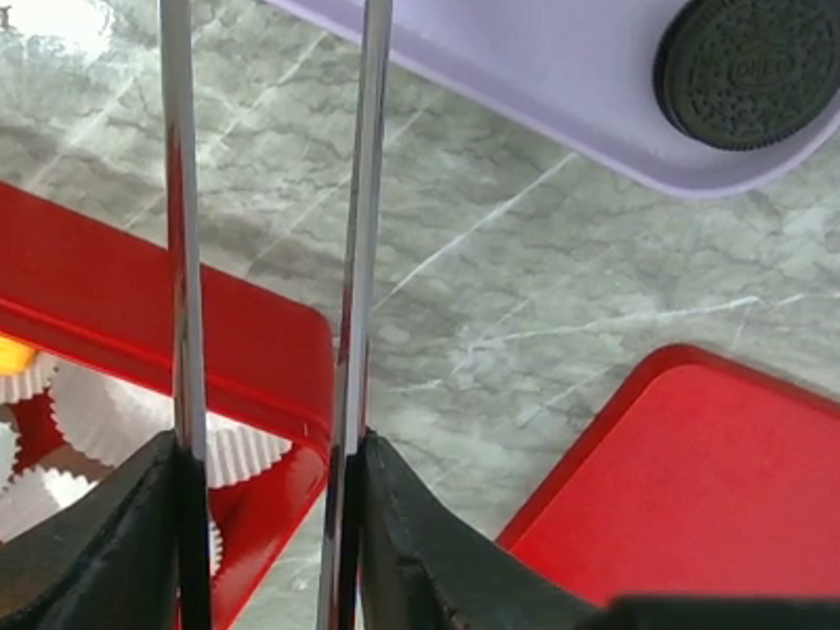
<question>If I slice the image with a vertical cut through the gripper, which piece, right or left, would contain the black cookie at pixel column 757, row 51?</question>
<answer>right</answer>
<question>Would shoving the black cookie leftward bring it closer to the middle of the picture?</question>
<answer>yes</answer>
